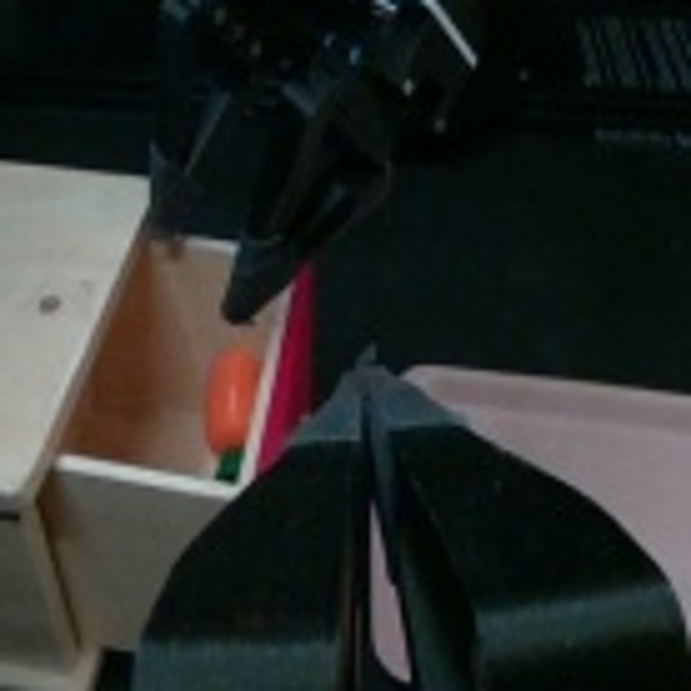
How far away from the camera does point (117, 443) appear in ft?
1.331

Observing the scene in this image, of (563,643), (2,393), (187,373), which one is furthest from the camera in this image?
(187,373)

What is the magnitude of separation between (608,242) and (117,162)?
346 millimetres

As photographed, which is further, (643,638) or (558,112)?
(558,112)

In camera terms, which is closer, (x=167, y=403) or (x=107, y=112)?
(x=167, y=403)

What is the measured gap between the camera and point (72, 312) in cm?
31.3

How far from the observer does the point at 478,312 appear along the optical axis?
47.7cm

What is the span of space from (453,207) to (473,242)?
0.031 meters

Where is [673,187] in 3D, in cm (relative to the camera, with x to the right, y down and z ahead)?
(23.4, -8.5, 55.2)

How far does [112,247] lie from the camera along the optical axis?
33.6 cm

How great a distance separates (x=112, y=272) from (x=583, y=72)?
449 millimetres

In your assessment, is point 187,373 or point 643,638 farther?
point 187,373

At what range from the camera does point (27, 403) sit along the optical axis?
286mm

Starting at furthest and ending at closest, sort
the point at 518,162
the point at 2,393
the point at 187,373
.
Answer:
the point at 518,162, the point at 187,373, the point at 2,393

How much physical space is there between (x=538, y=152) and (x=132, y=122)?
0.307m

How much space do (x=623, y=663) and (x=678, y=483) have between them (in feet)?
1.192

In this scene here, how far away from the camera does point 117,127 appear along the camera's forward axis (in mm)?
591

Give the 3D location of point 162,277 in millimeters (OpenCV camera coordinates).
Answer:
(-86, -24, 371)

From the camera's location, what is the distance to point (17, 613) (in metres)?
0.312

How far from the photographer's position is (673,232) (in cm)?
52.2

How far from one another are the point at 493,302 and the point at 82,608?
27.2cm

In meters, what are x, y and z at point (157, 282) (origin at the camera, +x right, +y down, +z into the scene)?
(-0.089, -0.023, 0.372)

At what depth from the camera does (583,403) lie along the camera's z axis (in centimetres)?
43.0
